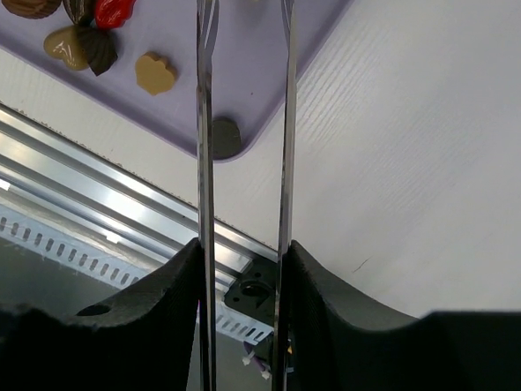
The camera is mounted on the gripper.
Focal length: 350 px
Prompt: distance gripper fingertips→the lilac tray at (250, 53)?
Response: 14.8 cm

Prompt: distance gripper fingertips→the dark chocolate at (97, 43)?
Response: 16.5 cm

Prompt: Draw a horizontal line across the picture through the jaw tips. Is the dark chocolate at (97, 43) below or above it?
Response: above

